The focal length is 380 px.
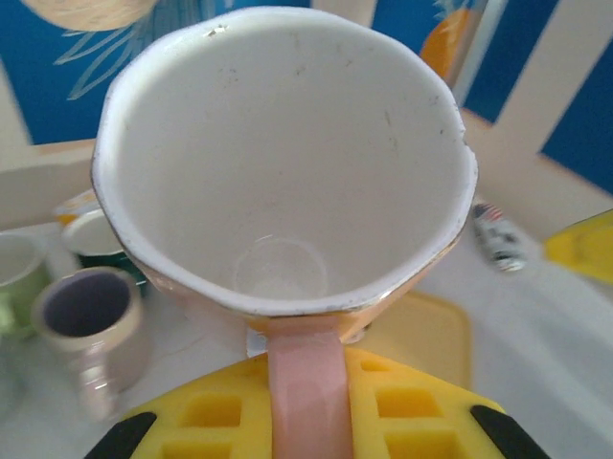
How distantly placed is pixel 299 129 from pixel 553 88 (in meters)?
0.760

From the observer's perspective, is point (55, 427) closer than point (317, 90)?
No

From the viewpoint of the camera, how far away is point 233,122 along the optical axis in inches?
4.84

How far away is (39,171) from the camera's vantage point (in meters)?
0.538

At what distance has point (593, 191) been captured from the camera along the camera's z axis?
2.199 ft

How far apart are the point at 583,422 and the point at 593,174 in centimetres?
42.8

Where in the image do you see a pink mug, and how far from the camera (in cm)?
(288, 143), 13.7 cm

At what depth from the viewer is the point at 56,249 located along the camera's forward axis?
1.780 feet

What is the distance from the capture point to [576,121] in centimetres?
67.2

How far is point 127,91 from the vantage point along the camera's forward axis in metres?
0.082

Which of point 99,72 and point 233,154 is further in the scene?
point 99,72

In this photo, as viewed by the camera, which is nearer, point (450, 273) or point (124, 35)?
point (124, 35)

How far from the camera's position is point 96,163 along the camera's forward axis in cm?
7.5

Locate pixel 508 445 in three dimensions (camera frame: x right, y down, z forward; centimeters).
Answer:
(2.9, 3.1, 5.4)

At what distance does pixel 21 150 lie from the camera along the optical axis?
511 millimetres

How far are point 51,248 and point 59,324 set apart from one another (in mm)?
254

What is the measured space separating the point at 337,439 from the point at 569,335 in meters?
0.648

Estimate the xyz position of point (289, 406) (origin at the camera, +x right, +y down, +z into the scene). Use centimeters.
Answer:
(-0.3, 3.2, 6.7)
